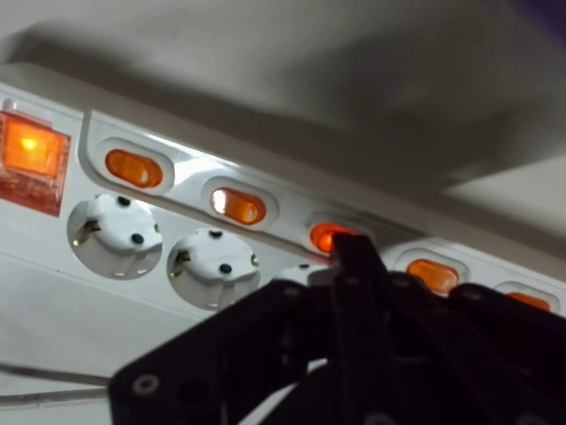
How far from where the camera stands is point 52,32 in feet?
0.588

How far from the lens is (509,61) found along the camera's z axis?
0.177 metres

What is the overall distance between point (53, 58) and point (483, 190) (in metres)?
0.198

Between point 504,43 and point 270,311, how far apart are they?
0.145 m

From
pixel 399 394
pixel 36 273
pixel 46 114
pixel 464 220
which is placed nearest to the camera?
pixel 399 394

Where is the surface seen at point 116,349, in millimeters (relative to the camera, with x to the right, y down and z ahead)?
(-97, 80, 250)

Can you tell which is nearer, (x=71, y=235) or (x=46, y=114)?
(x=46, y=114)

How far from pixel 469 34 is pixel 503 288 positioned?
10.4 cm

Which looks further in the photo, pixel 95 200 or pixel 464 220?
pixel 464 220

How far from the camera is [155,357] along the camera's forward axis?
0.303ft

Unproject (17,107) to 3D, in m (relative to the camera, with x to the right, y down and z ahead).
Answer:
(-0.096, -0.038, 0.154)

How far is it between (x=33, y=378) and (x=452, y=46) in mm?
292

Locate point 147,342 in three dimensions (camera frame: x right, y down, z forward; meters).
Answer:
(-0.078, 0.075, 0.247)

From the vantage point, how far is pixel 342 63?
18.0cm

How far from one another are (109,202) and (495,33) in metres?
0.171

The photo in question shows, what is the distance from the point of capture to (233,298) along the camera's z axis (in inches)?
7.57

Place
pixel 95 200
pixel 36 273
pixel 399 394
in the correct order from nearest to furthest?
pixel 399 394, pixel 95 200, pixel 36 273

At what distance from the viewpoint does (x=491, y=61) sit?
0.177 meters

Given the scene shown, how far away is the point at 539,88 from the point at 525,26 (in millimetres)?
26

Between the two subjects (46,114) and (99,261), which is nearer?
(46,114)

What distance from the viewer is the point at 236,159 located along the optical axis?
166mm

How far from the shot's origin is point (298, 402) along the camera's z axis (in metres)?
0.084

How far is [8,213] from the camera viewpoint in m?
0.171
